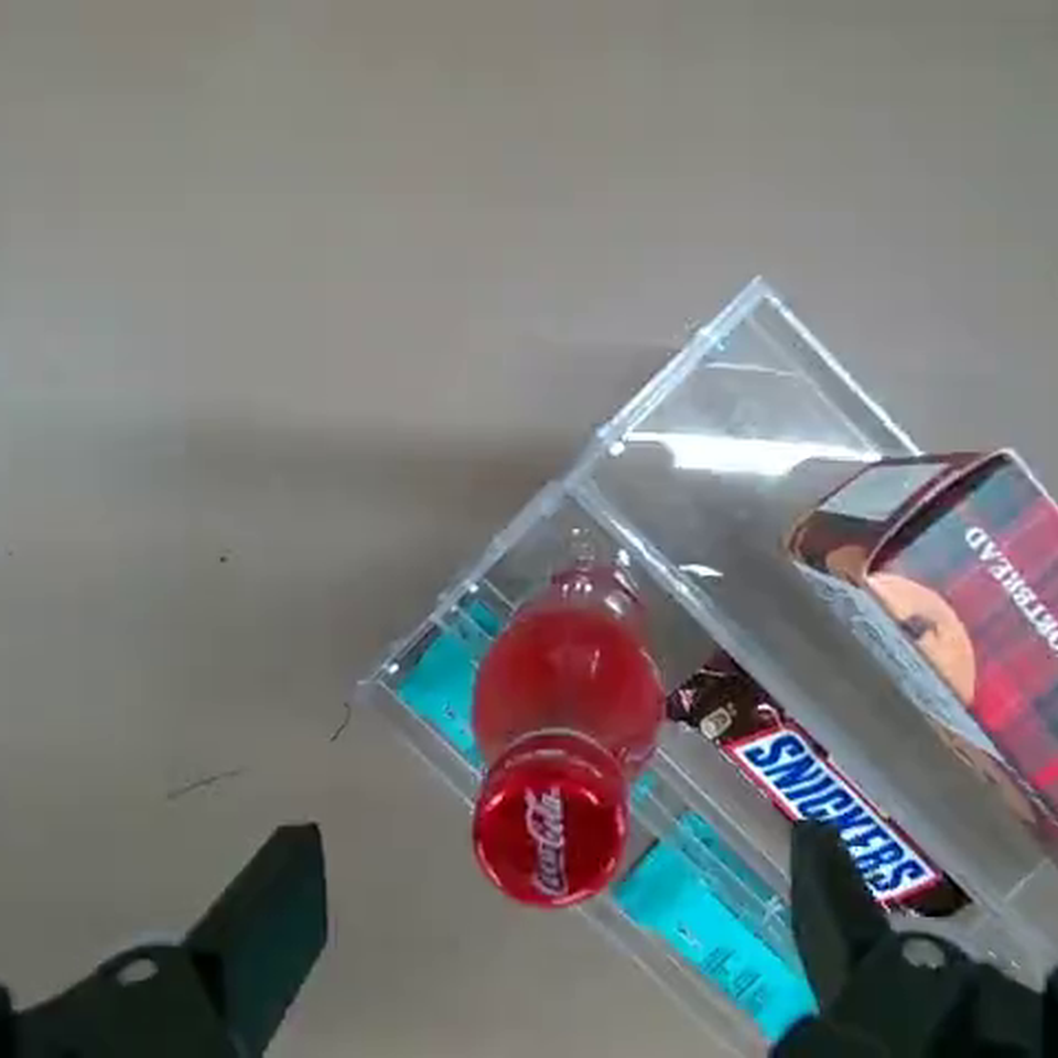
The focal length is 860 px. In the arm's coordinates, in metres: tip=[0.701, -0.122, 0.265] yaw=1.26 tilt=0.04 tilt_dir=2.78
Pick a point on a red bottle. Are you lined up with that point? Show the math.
Red bottle: at (571, 699)
Where the gripper would land: (564, 831)
Error right in the image ≈ 0.000 m
Error up in the image ≈ 0.015 m
Image right, in the arm's axes = (cos(yaw), sin(yaw)) = (cos(1.26), sin(1.26)) = (0.306, 0.952)
Image up, in the arm's axes = (-sin(yaw), cos(yaw)) = (-0.952, 0.306)
Move = error right * image right + error up * image up = 0.000 * (0.306, 0.952) + 0.015 * (-0.952, 0.306) = (-0.014, 0.005) m
Goal = tip + move = (0.701, -0.122) + (-0.014, 0.005) = (0.687, -0.117) m
Length of the move = sqrt((-0.014)^2 + 0.005^2) = 0.015 m
Lined up (within 0.02 m)? 0.015 < 0.02, so yes
